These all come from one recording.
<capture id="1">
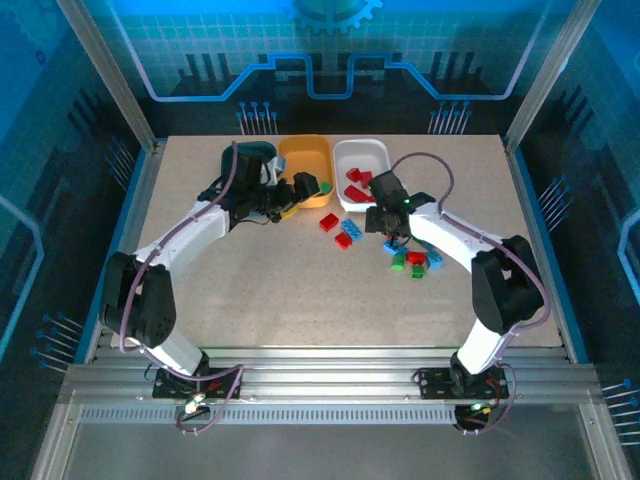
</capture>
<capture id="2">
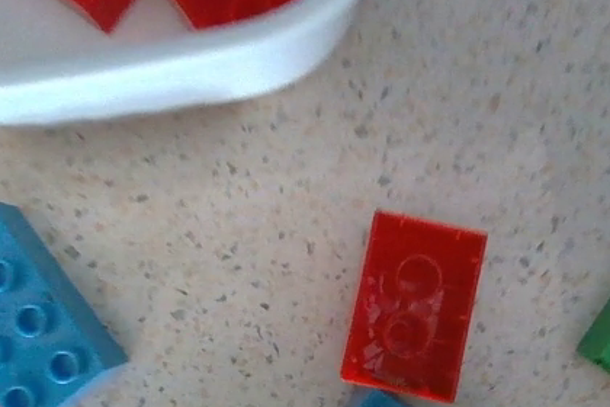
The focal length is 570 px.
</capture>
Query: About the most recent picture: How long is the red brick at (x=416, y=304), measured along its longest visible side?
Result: approx. 4.7 cm
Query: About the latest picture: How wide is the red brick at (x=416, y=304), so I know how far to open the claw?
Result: approx. 3.2 cm
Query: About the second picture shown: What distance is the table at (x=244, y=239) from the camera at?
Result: approx. 18.1 cm
